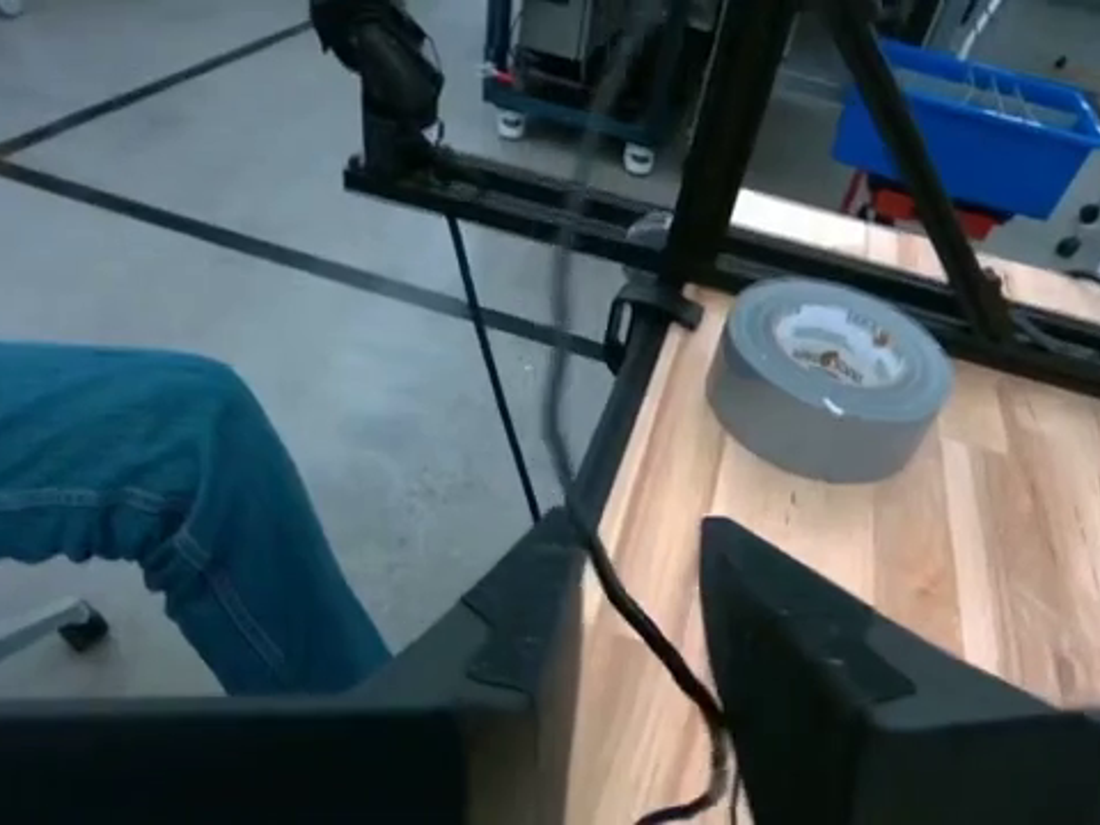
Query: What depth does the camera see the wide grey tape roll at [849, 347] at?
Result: 18.6 in.
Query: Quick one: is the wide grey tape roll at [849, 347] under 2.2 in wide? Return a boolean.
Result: False
